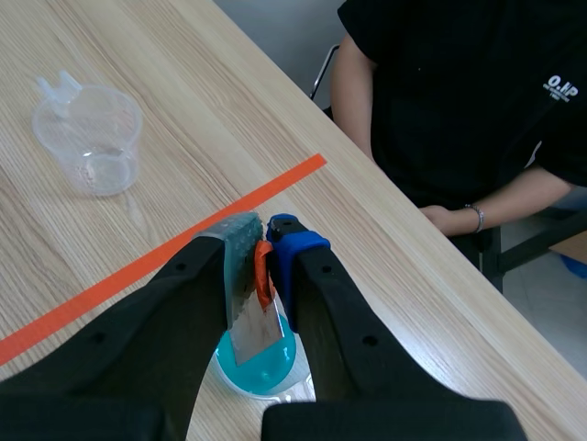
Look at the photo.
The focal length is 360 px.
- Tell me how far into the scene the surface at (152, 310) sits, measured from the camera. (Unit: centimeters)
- About 7.1cm.
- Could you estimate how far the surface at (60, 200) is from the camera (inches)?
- Close to 15.1in.
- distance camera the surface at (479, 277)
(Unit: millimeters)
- That's 490mm.
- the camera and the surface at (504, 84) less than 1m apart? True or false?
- True.
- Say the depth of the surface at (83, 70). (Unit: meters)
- It's roughly 0.470m from the lens.
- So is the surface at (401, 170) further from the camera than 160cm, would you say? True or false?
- False.
